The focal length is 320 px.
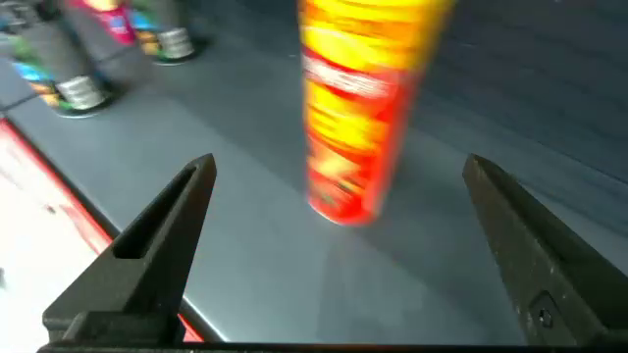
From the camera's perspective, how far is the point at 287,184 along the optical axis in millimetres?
327

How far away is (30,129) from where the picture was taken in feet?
1.182

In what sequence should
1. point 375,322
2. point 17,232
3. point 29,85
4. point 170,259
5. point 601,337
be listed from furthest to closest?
1. point 29,85
2. point 17,232
3. point 375,322
4. point 170,259
5. point 601,337

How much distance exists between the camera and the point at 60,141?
0.351m

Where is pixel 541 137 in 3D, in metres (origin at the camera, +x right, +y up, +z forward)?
(0.207, 0.037, 0.296)

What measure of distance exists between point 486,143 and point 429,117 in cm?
6.5

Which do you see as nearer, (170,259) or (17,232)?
(170,259)

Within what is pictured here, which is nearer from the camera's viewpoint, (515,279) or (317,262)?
(515,279)

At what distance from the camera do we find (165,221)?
93mm

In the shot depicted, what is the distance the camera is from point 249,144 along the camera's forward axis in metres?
0.358

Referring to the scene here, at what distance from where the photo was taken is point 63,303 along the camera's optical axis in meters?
0.067

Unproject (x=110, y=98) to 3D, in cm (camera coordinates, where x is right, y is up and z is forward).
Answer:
(-24.2, 9.4, 37.9)

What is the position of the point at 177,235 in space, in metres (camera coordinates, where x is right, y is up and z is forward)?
(-0.039, -0.016, 0.091)

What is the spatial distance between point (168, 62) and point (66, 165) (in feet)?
0.591

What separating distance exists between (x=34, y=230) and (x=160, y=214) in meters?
0.303

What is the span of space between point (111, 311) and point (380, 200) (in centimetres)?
27.1

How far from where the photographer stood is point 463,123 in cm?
33.8

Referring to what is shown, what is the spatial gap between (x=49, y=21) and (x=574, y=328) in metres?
0.406

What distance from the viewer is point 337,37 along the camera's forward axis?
148mm

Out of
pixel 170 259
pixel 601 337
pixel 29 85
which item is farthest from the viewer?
pixel 29 85

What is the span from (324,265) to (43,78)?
33.1cm

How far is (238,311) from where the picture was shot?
0.251 m

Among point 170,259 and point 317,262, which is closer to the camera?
point 170,259
